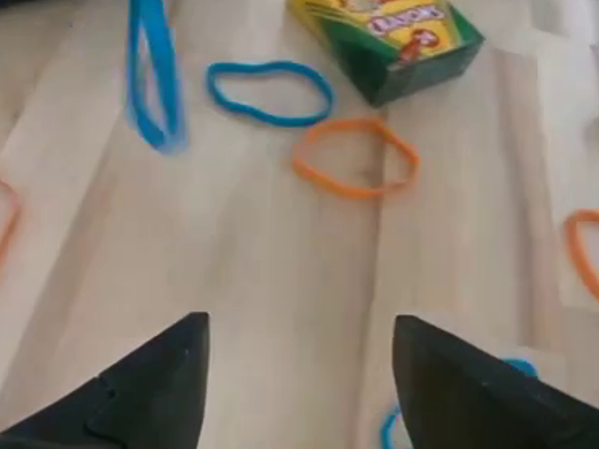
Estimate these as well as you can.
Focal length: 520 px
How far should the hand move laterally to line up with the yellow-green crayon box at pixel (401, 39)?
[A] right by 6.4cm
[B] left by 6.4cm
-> [A] right by 6.4cm
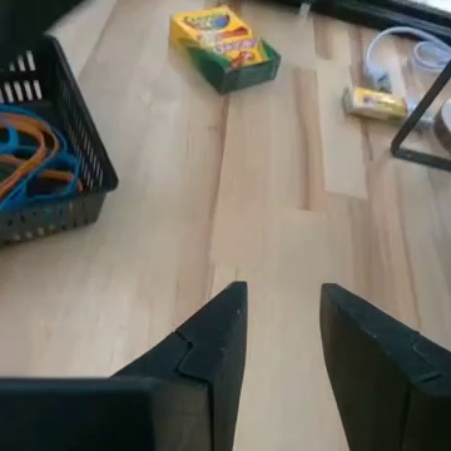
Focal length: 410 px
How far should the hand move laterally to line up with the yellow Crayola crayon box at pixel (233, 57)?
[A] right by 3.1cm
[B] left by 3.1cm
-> [B] left by 3.1cm
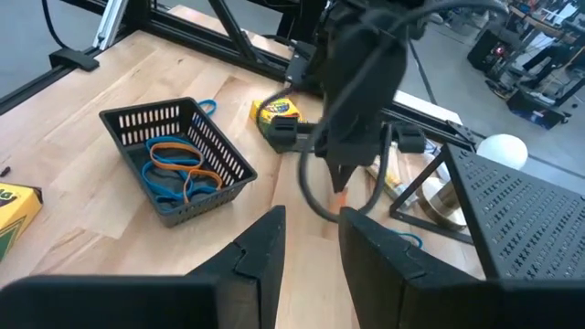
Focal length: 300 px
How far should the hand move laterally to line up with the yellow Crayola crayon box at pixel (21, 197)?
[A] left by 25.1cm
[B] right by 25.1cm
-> [A] left by 25.1cm
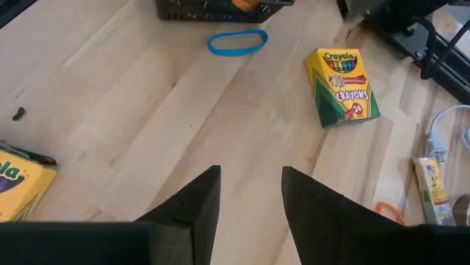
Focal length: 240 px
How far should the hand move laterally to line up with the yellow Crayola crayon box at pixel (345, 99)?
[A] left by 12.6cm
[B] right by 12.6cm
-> [B] right by 12.6cm
